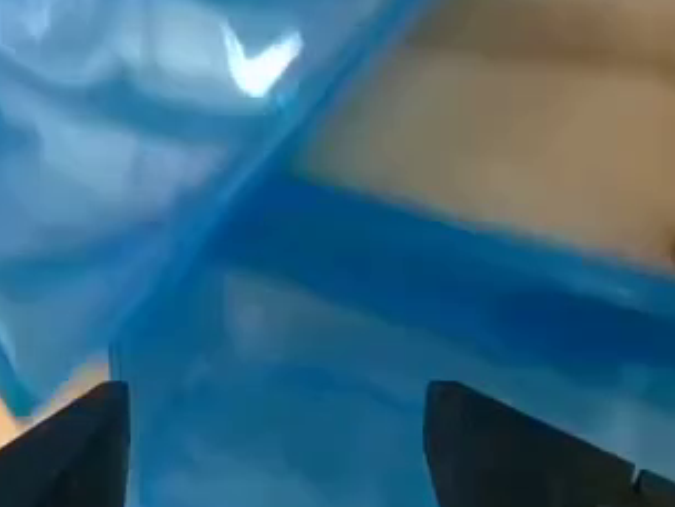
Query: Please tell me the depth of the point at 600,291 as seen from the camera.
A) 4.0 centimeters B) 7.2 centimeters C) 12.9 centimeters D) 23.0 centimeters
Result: C
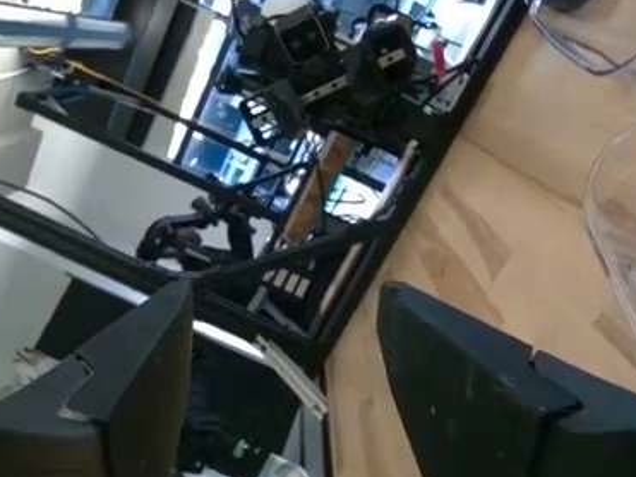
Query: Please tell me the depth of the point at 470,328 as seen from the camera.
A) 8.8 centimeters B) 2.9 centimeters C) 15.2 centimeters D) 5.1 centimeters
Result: A
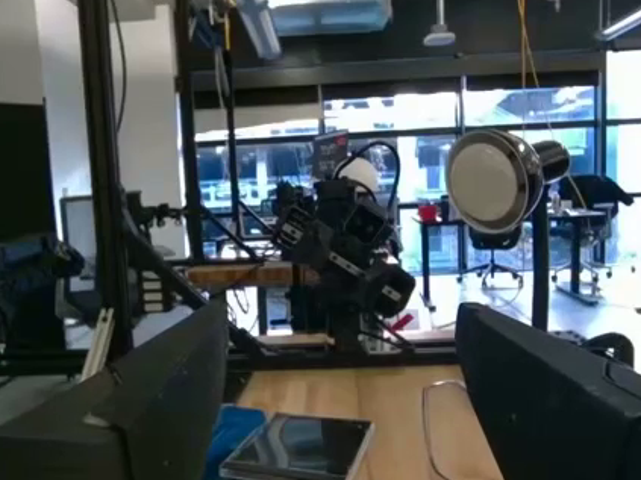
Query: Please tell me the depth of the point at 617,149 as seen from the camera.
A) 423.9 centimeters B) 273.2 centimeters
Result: A
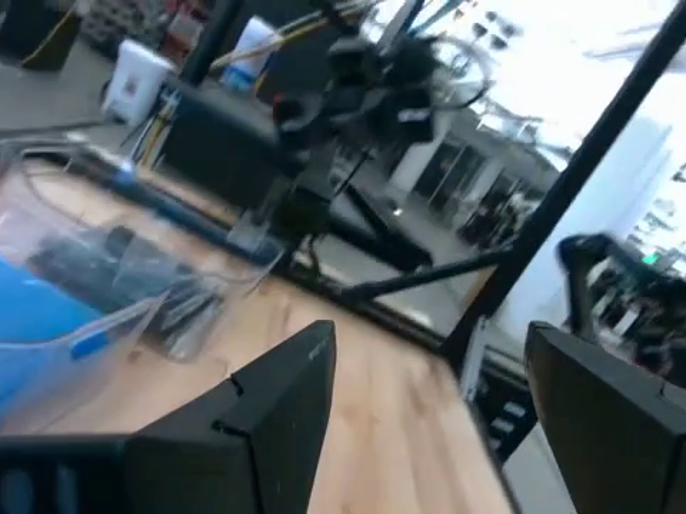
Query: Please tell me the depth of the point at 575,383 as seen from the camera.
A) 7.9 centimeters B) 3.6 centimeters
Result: A
